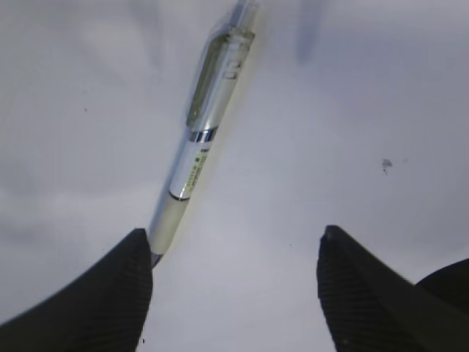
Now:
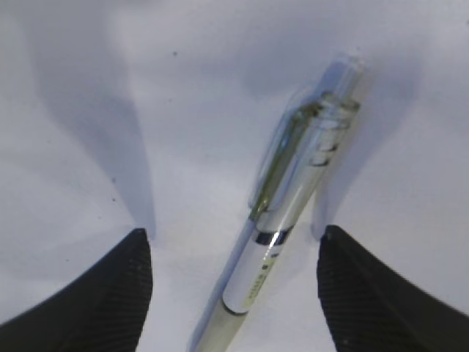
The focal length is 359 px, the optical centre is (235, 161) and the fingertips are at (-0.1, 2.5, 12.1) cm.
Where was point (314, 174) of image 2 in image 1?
[228, 85]
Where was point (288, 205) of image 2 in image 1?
[212, 109]
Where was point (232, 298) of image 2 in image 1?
[175, 186]
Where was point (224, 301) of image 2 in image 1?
[170, 190]
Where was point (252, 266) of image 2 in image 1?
[188, 160]
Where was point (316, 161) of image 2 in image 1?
[228, 75]
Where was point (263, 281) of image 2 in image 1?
[197, 171]
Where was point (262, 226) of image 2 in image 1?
[195, 128]
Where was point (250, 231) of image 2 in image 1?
[187, 135]
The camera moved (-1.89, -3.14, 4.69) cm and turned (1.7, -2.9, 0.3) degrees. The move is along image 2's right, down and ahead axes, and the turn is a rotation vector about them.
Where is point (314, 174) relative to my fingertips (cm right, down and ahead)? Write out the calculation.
Same point in image 1: (228, 85)
Lens distortion: small
Corrected for the turn = (228, 85) rotated by (-1.7, 2.9, -0.3) degrees = (246, 96)
Disparity in y = 96 − 174 = -78 px
Pixels from centre = 96 − 161 = -65 px
Depth = (focal length × move down − pixels from centre × move ahead) / disparity = (359 × (-3.14) − (-65) × 4.69) / (-78) = (-1127.26 − (-304.85)) / (-78) = -822.41 / (-78) = 10.5 cm
Right of the camera = (x − centre x) × depth / focal length = (314 − 235) × 10.5 / 359 = 2.3 cm
Down from the camera = (y − centre y) × depth / focal length = (174 − 161) × 10.5 / 359 = 0.4 cm
Offset = (right, down, depth) − fingertips = (2.3, 0.4, 10.5) − (-0.1, 2.5, 12.1) = (2.4, -2.1, -1.6) cm
Between the fingers? no
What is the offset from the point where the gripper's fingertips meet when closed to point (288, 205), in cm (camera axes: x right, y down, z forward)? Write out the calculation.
Same point in image 1: (212, 109)
Lens distortion: small
Corrected for the turn = (212, 109) rotated by (-1.7, 2.9, -0.3) degrees = (230, 120)
Disparity in y = 120 − 205 = -85 px
Pixels from centre = 120 − 161 = -41 px
Depth = (focal length × move down − pixels from centre × move ahead) / disparity = (359 × (-3.14) − (-41) × 4.69) / (-85) = (-1127.26 − (-192.29)) / (-85) = -934.97 / (-85) = 11.0 cm
Right of the camera = (x − centre x) × depth / focal length = (288 − 235) × 11.0 / 359 = 1.6 cm
Down from the camera = (y − centre y) × depth / focal length = (205 − 161) × 11.0 / 359 = 1.3 cm
Offset = (right, down, depth) − fingertips = (1.6, 1.3, 11.0) − (-0.1, 2.5, 12.1) = (1.7, -1.2, -1.1) cm
Between the fingers? maybe
